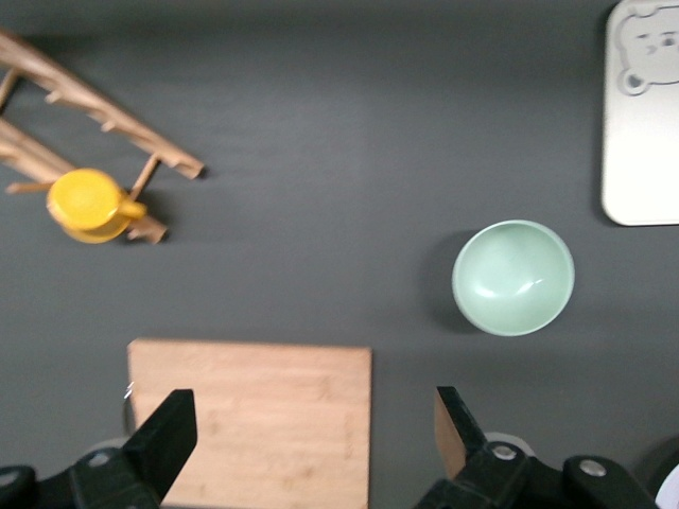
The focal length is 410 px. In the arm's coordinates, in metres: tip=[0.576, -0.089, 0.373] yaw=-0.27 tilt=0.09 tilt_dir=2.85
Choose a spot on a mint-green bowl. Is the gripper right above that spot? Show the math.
Mint-green bowl: at (512, 273)
Where the gripper would land: (360, 280)
Offset right in the image ≈ 0.194 m
Offset up in the image ≈ 0.008 m
Image right, in the arm's axes = (cos(yaw), sin(yaw)) = (cos(-0.27), sin(-0.27)) = (0.964, -0.267)
Image up, in the arm's axes = (-sin(yaw), cos(yaw)) = (0.267, 0.964)
Move = offset right · image right + offset up · image up = 0.194 · (0.964, -0.267) + 0.008 · (0.267, 0.964) = (0.189, -0.044) m
New position = tip + move = (0.576, -0.089) + (0.189, -0.044) = (0.765, -0.133) m
Distance to move = √(0.189² + (-0.044)²) = 0.194 m
Lined up (within 0.02 m)? 0.194 ≥ 0.02, so no
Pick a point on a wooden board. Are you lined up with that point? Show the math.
Wooden board: at (283, 408)
Where the gripper would land: (360, 280)
Offset right in the image ≈ -0.106 m
Offset up in the image ≈ -0.172 m
Image right, in the arm's axes = (cos(yaw), sin(yaw)) = (cos(-0.27), sin(-0.27)) = (0.964, -0.267)
Image up, in the arm's axes = (-sin(yaw), cos(yaw)) = (0.267, 0.964)
Move = offset right · image right + offset up · image up = -0.106 · (0.964, -0.267) + (-0.172) · (0.267, 0.964) = (-0.148, -0.138) m
New position = tip + move = (0.576, -0.089) + (-0.148, -0.138) = (0.428, -0.227) m
Distance to move = √((-0.148)² + (-0.138)²) = 0.202 m
Lined up (within 0.02 m)? 0.202 ≥ 0.02, so no
